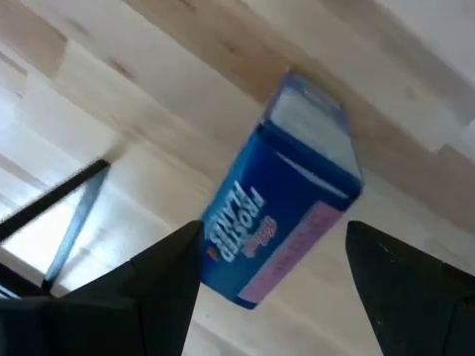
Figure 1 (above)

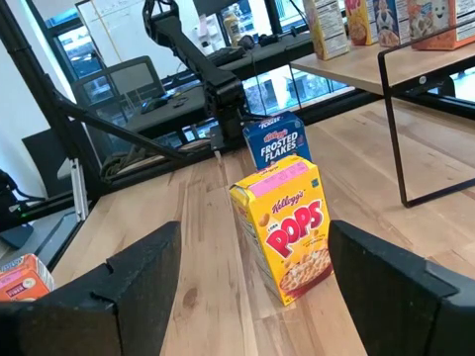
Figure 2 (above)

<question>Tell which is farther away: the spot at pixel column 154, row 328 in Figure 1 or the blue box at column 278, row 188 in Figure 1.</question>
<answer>Probably the blue box at column 278, row 188 in Figure 1.</answer>
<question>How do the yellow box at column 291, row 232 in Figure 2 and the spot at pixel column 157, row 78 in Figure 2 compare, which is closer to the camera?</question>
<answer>The yellow box at column 291, row 232 in Figure 2 is the nearer one.</answer>
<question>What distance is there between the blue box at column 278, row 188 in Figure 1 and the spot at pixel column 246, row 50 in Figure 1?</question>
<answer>About 13.6 centimetres.</answer>
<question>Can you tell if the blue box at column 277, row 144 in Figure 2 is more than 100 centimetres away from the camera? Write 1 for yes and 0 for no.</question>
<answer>0</answer>
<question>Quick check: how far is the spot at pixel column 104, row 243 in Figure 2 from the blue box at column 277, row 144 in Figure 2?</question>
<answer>That's roughly 34.7 centimetres.</answer>
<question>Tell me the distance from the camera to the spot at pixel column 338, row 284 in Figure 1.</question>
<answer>Looks like 26.9 centimetres.</answer>
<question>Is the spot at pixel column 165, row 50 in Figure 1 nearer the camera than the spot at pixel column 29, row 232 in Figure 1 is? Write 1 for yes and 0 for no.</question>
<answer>1</answer>
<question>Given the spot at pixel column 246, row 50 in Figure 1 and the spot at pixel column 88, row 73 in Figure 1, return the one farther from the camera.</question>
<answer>The more distant is the spot at pixel column 88, row 73 in Figure 1.</answer>
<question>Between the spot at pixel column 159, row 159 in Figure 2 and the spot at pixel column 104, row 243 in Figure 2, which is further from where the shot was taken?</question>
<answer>The spot at pixel column 159, row 159 in Figure 2 is the farther one.</answer>
